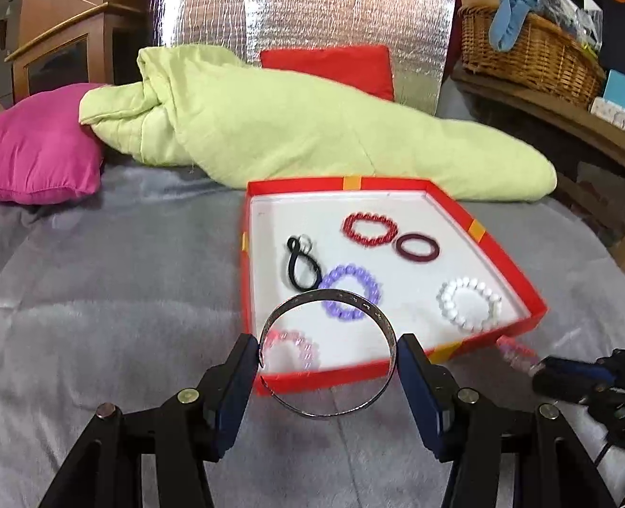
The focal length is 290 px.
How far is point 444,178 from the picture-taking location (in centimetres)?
41.0

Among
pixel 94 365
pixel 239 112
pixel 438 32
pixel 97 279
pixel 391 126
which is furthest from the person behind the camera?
pixel 438 32

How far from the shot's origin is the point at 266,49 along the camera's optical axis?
2.503 ft

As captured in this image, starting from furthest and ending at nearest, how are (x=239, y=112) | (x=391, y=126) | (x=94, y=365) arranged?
(x=391, y=126) > (x=239, y=112) > (x=94, y=365)

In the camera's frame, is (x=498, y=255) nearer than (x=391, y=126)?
Yes

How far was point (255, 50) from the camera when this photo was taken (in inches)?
29.96

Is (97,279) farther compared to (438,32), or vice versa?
(438,32)

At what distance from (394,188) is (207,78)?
1.057 ft

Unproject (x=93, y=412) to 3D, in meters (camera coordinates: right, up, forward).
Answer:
(-0.164, -0.114, 0.146)

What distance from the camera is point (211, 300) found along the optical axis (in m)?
0.249

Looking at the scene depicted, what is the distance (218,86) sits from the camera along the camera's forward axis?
0.349m

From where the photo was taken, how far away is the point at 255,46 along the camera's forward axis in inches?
29.57

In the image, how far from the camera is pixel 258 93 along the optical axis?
0.354 meters

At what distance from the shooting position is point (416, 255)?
289mm

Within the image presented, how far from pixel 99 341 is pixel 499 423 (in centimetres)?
27.8

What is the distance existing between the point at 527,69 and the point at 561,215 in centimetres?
39.6

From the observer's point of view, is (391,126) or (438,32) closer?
(391,126)

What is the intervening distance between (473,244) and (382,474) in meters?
0.280

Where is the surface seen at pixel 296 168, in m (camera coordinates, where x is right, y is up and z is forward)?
(-0.023, 0.120, 0.396)

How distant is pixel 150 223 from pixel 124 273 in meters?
0.103

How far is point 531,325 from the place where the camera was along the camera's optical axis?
214 mm

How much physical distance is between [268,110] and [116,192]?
28.7 cm

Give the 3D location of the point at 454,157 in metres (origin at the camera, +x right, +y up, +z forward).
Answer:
(0.223, 0.156, 0.406)
